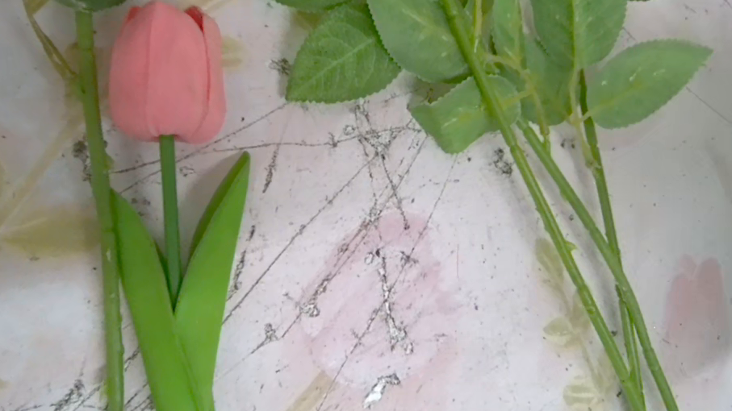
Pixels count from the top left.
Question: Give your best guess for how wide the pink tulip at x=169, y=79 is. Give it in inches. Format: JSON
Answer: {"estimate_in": 1.3}

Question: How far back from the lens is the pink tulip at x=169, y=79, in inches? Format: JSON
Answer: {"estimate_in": 6.6}

